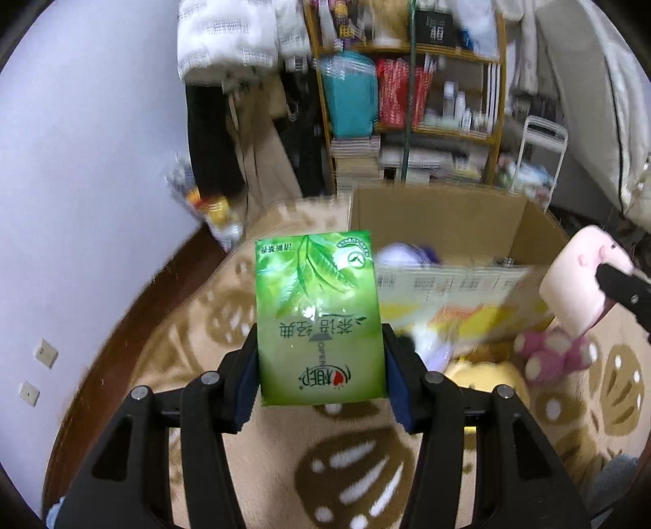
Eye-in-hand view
- How far should the jaws open to grab the green tissue pack? Not visible? Then just say 'null'.
- 0.050 m
- What distance is the open cardboard box seen at (456, 228) from the camera at? Not visible? Then just say 'null'.
- 0.311 m
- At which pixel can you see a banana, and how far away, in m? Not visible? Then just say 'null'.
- null
